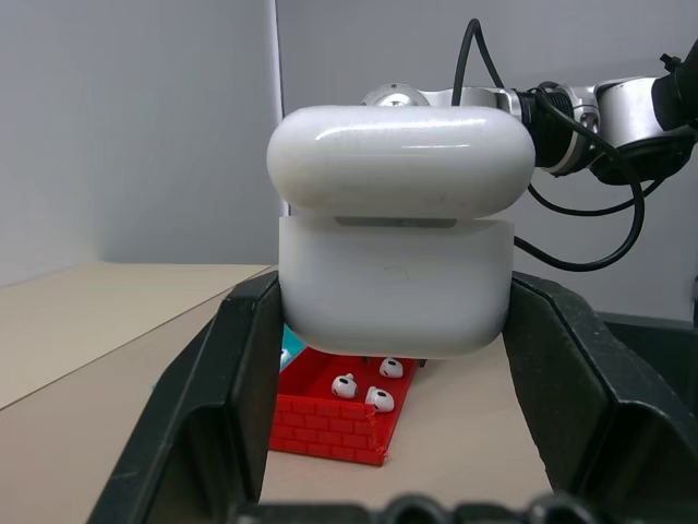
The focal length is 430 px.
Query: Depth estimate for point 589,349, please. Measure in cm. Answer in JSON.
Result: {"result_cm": 6.4}
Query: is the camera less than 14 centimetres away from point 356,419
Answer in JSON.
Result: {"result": false}
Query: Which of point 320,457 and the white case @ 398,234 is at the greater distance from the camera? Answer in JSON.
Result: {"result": "point 320,457"}
